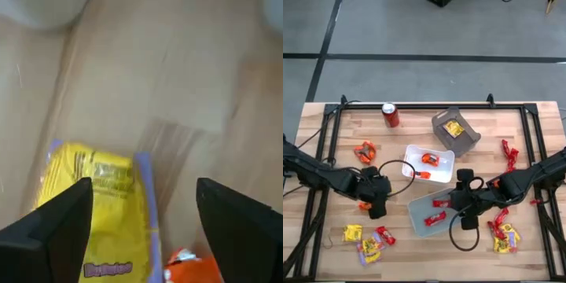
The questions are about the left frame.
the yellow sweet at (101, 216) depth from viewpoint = 12.6 centimetres
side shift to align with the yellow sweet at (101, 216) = left: 2.1 centimetres
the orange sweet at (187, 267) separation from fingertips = 5.0 centimetres
